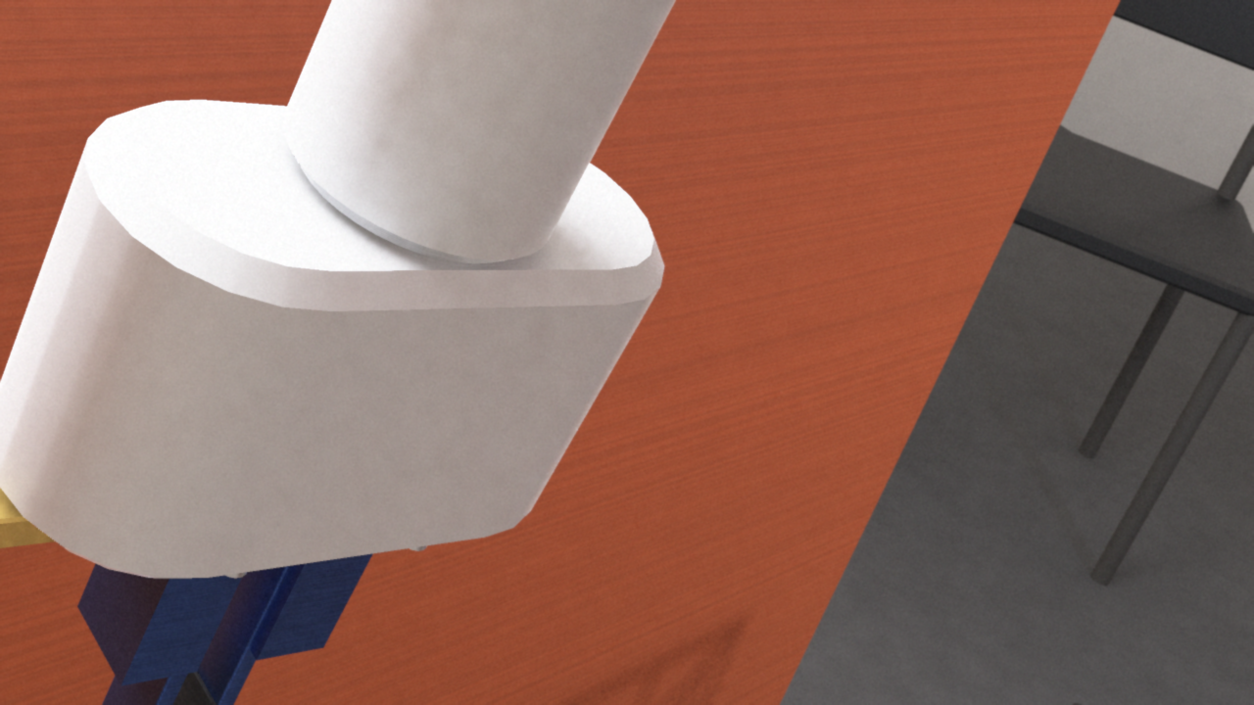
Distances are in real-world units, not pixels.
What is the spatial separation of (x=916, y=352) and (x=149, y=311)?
564 mm

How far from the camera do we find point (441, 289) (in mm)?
238

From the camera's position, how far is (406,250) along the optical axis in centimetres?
23.8

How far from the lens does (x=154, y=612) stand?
0.887ft

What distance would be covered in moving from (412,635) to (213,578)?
302 millimetres

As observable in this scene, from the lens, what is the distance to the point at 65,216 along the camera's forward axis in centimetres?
23.1

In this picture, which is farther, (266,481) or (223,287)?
(266,481)

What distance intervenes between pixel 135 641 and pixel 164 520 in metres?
0.046

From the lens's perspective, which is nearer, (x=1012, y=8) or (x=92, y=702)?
(x=92, y=702)

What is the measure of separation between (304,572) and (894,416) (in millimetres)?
519

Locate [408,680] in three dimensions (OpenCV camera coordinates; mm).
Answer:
(-73, 109, 584)

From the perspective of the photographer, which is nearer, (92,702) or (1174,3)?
(92,702)

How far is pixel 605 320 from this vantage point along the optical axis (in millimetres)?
262

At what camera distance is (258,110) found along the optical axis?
25.0 centimetres

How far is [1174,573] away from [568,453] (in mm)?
2087

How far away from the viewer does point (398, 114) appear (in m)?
0.226

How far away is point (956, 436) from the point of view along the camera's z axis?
2.639 meters

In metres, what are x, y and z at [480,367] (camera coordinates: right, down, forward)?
(-0.021, 0.002, 0.252)

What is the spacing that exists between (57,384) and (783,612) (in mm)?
607

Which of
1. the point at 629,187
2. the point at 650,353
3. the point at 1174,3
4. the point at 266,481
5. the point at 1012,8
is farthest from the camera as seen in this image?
the point at 1174,3

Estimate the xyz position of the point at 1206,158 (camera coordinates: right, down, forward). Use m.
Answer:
(1.342, -0.450, 4.061)

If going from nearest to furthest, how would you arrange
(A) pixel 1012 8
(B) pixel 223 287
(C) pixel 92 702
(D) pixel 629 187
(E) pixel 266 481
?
(B) pixel 223 287
(E) pixel 266 481
(C) pixel 92 702
(D) pixel 629 187
(A) pixel 1012 8

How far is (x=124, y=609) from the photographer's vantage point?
0.277 meters
